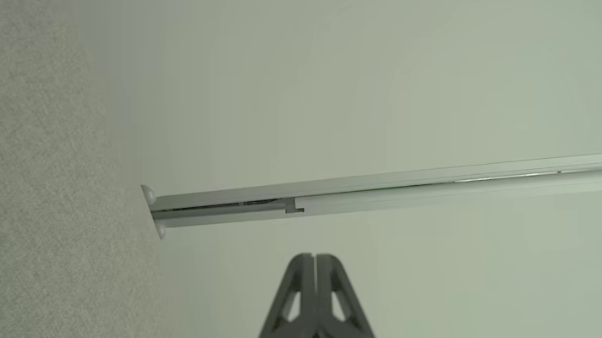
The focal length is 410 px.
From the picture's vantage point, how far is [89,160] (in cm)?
31.1

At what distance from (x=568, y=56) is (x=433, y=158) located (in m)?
0.263

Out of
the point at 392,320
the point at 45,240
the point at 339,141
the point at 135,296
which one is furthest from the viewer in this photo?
the point at 392,320

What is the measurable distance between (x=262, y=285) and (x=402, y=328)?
333mm

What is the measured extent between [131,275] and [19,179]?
13.5 centimetres

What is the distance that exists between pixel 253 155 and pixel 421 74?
0.306 metres

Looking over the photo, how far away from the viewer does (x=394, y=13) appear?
0.650 meters

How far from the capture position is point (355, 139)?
721mm

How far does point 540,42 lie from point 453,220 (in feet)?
1.089

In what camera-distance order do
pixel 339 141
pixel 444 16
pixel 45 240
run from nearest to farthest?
pixel 45 240 < pixel 444 16 < pixel 339 141

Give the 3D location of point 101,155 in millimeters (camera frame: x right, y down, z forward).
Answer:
(-154, -9, 333)

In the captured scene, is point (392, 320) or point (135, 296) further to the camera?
point (392, 320)

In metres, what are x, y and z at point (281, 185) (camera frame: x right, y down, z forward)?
(-0.033, 0.031, 0.752)

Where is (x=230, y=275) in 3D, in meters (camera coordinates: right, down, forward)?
(-0.142, 0.215, 0.822)

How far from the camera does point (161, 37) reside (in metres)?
0.662

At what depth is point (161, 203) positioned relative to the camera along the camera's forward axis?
2.511 ft

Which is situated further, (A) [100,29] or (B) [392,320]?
(B) [392,320]

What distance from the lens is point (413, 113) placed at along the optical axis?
706 mm

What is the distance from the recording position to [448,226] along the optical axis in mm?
787

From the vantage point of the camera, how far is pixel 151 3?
0.646 m

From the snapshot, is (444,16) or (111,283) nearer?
(111,283)

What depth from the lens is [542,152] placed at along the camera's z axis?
73.3 cm

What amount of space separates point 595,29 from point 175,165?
2.351 ft
